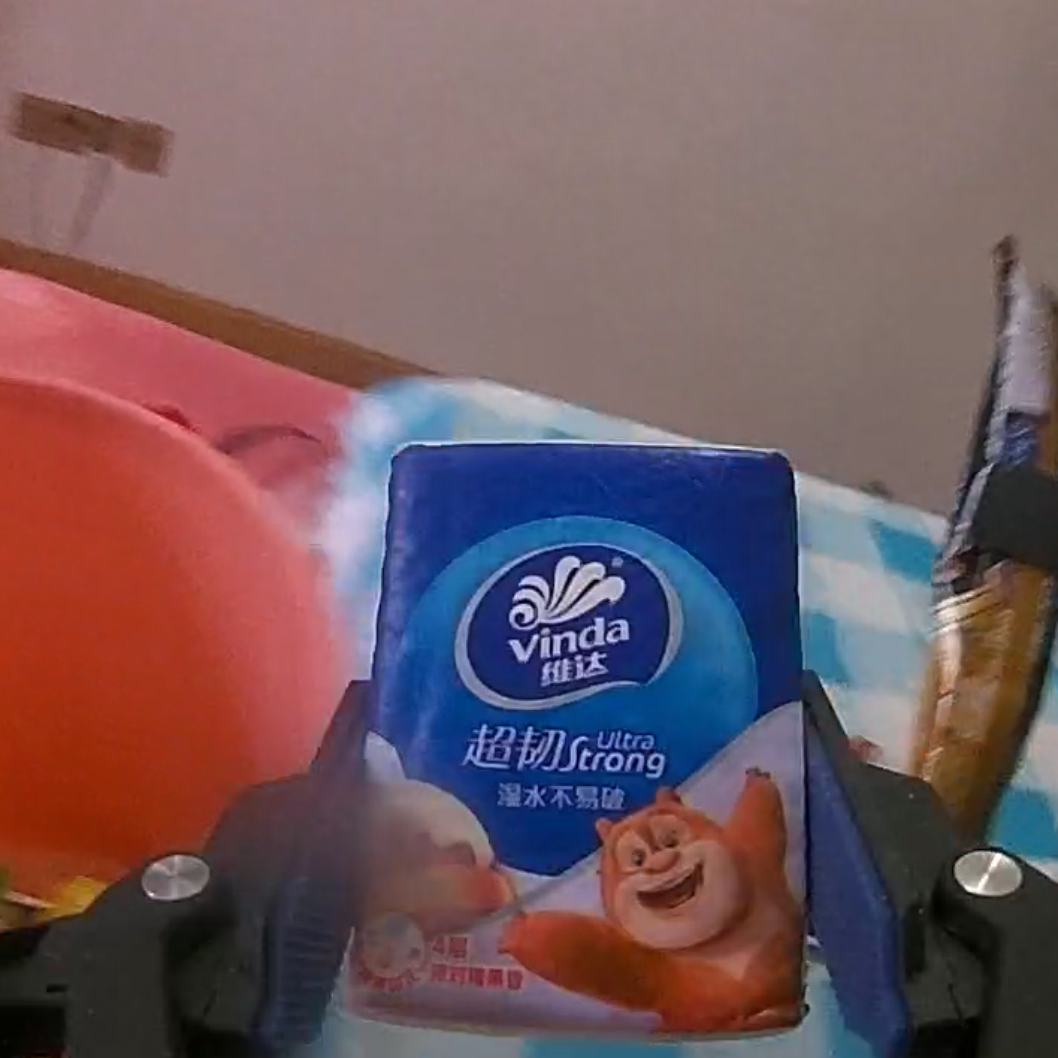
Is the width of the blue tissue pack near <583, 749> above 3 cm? yes
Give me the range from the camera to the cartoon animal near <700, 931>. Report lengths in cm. 8.9 cm
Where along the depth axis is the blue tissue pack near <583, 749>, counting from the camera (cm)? 9.8 cm
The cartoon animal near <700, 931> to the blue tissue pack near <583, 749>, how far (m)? 0.024 m
